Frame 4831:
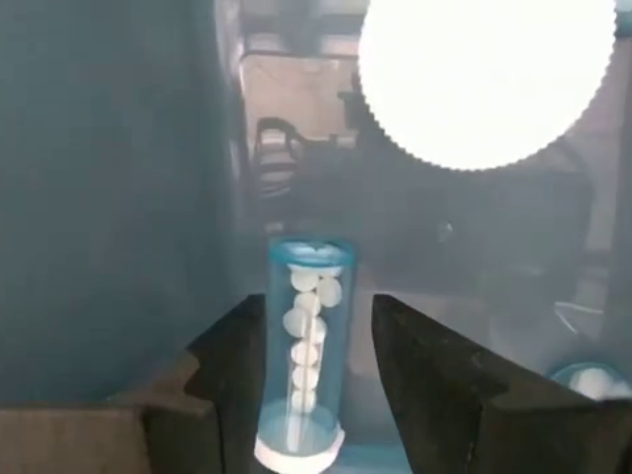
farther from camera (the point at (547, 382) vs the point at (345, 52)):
the point at (345, 52)
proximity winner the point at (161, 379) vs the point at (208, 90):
the point at (161, 379)
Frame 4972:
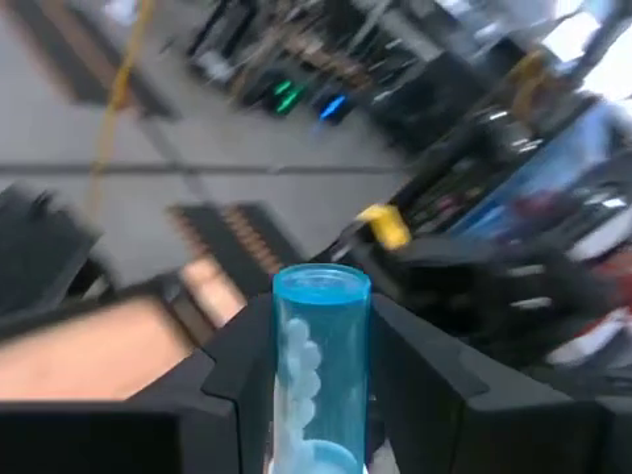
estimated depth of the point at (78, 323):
55.1 cm
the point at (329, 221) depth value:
388.6 cm
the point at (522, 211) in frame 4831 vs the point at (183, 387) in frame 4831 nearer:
the point at (183, 387) in frame 4831
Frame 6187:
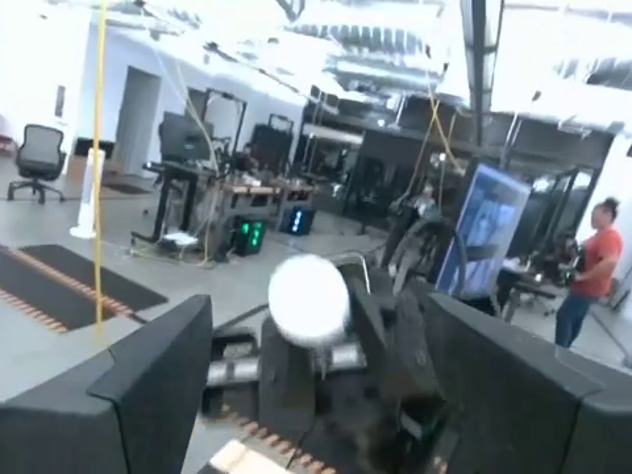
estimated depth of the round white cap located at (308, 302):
13.7 cm
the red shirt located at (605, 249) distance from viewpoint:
410.1 cm
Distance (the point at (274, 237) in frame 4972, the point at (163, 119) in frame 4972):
122.1 cm
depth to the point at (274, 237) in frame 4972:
297.0 cm
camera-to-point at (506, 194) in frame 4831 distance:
11.4 cm
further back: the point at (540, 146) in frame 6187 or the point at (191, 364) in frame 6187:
the point at (540, 146) in frame 6187
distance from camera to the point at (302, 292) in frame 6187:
13.7 cm
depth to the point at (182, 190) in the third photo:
465.9 cm
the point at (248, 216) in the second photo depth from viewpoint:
291.1 cm
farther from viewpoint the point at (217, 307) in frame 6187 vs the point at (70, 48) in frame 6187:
the point at (70, 48) in frame 6187
